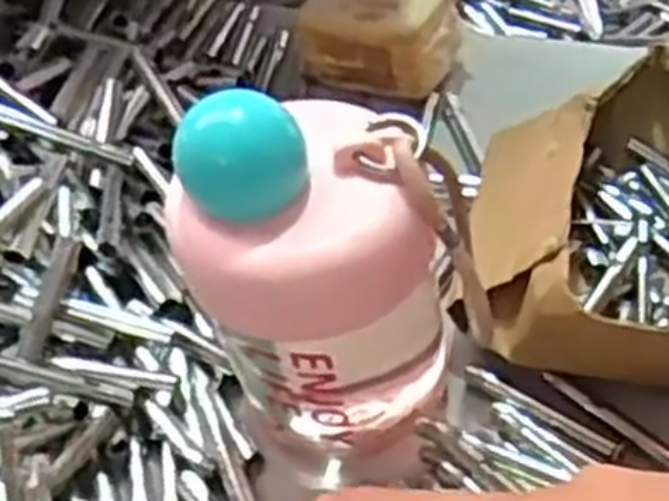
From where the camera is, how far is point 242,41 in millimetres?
647

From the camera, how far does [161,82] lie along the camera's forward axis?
0.60m

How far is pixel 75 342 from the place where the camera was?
19.31 inches

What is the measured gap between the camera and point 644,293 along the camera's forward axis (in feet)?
1.56

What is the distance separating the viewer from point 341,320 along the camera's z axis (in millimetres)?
374

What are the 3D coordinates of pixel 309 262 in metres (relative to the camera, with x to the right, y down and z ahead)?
(-0.007, 0.004, 0.360)

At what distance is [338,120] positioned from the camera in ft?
1.29

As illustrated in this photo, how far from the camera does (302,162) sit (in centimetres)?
37.2

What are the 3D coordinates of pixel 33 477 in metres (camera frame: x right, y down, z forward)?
(-0.115, 0.090, 0.444)

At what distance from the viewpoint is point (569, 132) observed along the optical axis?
49.3 centimetres

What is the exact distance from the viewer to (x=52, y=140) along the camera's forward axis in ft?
1.82
